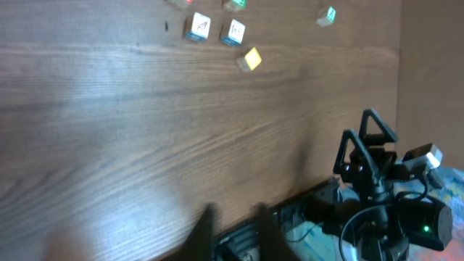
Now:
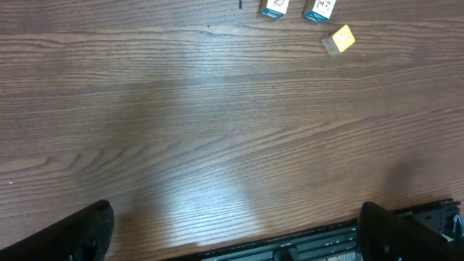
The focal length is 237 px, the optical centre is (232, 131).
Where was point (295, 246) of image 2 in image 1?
[232, 239]
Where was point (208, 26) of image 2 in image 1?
[137, 45]
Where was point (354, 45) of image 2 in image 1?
[261, 64]
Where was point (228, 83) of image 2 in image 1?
[160, 98]
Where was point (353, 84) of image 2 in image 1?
[262, 95]
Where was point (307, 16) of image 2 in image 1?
[224, 39]
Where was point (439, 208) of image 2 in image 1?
[328, 185]
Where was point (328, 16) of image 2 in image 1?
[240, 40]
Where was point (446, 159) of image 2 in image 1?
[328, 147]
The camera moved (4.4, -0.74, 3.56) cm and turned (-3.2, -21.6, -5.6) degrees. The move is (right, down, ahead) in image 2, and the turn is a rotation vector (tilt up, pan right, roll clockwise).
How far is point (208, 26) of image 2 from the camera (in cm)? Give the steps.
Same point in image 1: (137, 45)
Lens distortion: small
Without the rotation = (137, 45) rotated by (3.2, 21.6, 5.6) degrees = (239, 32)
Parallax in x = 239 - 208 = 31 px
Pixels from centre = 239 - 232 = 7 px
Depth = (focal length · move right - pixels from centre · move ahead) / parallax = (237 · 4.4 - 7 · 3.56) / 31 = (1042.8 - 24.92) / 31 = 1017.88 / 31 = 32.8 cm
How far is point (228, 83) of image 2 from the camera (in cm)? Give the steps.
Same point in image 1: (160, 98)
Lens distortion: small
Without the rotation = (160, 98) rotated by (3.2, 21.6, 5.6) degrees = (255, 83)
Parallax in x = 255 - 228 = 27 px
Pixels from centre = 255 - 232 = 23 px
Depth = (focal length · move right - pixels from centre · move ahead) / parallax = (237 · 4.4 - 23 · 3.56) / 27 = (1042.8 - 81.88) / 27 = 960.92 / 27 = 35.6 cm
